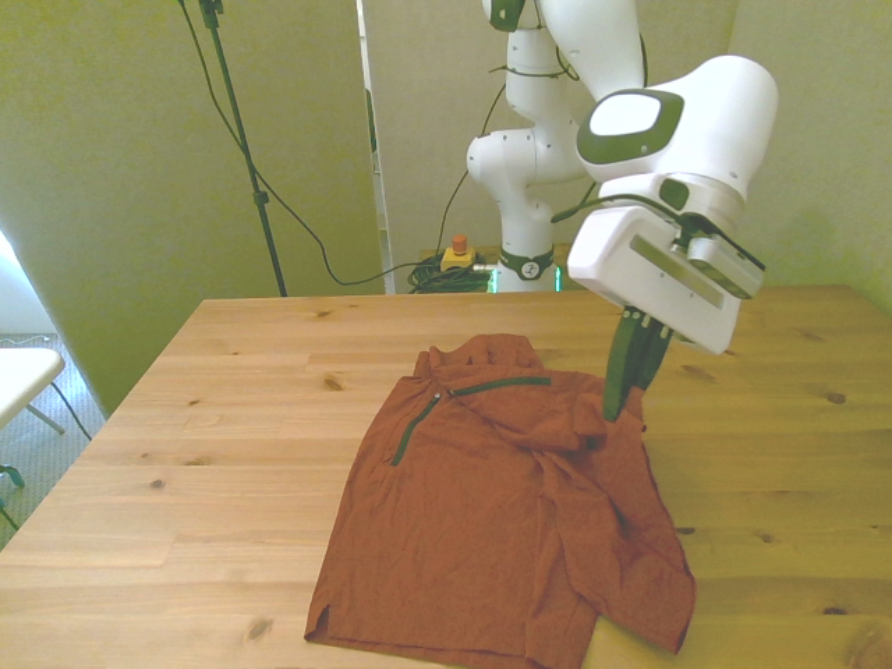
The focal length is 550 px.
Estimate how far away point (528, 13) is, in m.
0.789
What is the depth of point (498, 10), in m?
0.786
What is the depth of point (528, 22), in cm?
80.7
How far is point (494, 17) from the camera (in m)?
0.803
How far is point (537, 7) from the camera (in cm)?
77.9
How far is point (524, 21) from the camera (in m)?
0.804
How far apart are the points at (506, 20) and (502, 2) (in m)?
0.030
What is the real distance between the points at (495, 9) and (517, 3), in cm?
3.3
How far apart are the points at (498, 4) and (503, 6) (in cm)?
0.8
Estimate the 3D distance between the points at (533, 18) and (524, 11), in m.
0.018
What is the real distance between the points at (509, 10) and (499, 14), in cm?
1.7
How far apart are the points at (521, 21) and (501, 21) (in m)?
0.031
